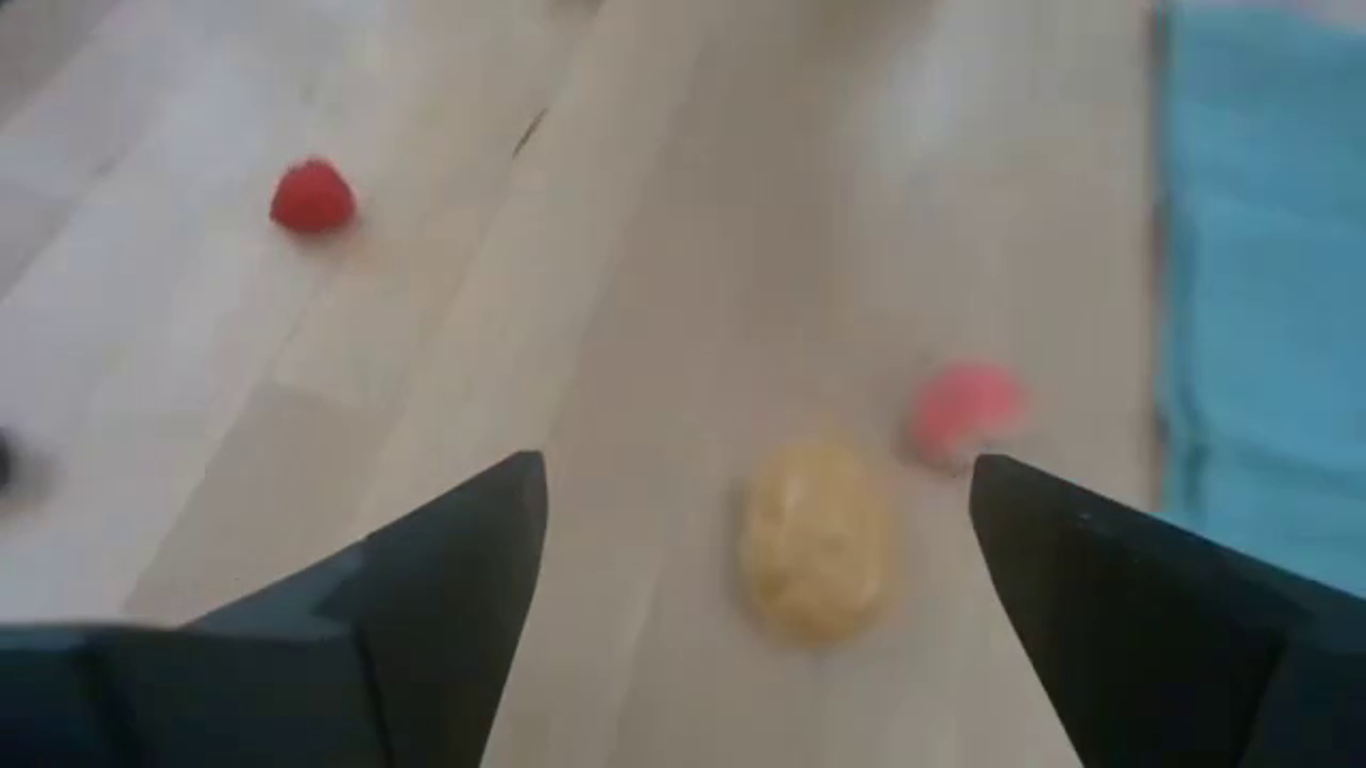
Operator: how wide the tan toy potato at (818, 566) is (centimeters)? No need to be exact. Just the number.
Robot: 4
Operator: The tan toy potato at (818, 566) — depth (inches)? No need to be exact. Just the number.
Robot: 7
